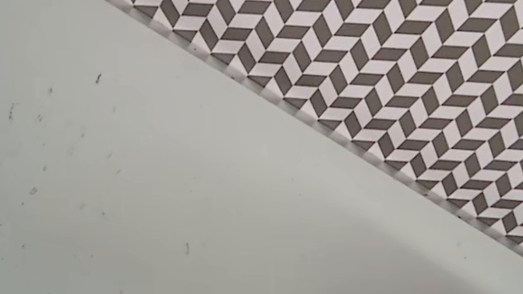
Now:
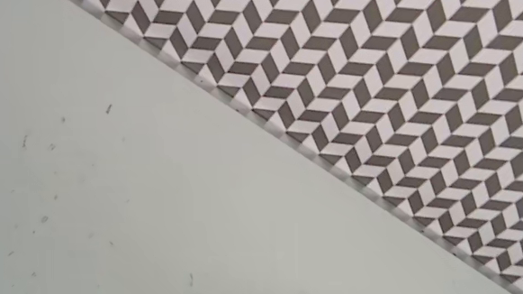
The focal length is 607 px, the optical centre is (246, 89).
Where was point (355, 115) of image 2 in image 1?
[353, 78]
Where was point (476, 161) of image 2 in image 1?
[479, 121]
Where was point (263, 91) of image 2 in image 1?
[258, 57]
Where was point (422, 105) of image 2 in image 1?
[421, 64]
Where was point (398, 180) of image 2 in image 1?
[399, 144]
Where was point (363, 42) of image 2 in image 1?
[358, 2]
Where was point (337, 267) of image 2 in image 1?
[338, 232]
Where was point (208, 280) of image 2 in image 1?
[205, 247]
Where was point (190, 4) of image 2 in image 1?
out of view
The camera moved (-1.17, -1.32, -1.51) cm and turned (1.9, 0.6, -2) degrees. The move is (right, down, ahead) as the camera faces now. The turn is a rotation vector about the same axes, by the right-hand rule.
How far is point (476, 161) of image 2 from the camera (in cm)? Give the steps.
Same point in image 1: (479, 121)
Lens distortion: small, but non-square pixels can throw off triangulation
Estimated depth ~ 69.9 cm
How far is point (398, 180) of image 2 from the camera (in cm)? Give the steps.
Same point in image 1: (399, 144)
Lens distortion: small, but non-square pixels can throw off triangulation
Estimated depth ~ 73.2 cm
